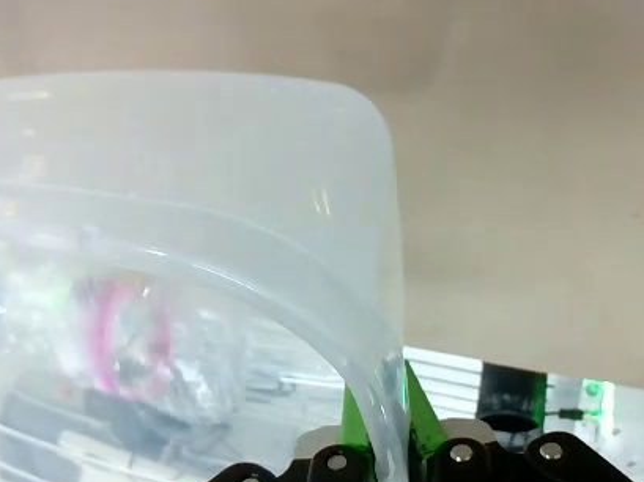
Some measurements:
Could you check if pixel (x=531, y=328) is closer to the camera than 500 mm? (yes/no)

yes

Report the depth value at pixel (x=553, y=191). Measure in mm. Number only.

312

Any idea how far pixel (x=438, y=317) is from pixel (x=421, y=279), in mm? Number only.

38

Between pixel (x=542, y=54) and pixel (x=592, y=207), how far is it, in mm? Number only.

100

